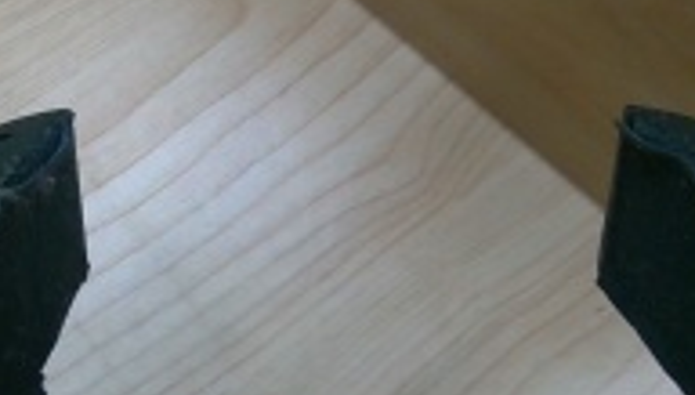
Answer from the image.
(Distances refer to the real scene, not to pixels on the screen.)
Query: How far is the point at column 157, row 12 located from the point at column 273, row 295? Tell me briefly.
Result: ~83 mm
Query: Report the point-to-point distance between the point at column 443, row 88 and the point at column 258, row 88. Tell me briefly.
Result: Best guess: 45 mm.
Query: How far does the camera sit from the point at column 273, row 295? Tell me briefly.
Result: Roughly 166 mm from the viewpoint.
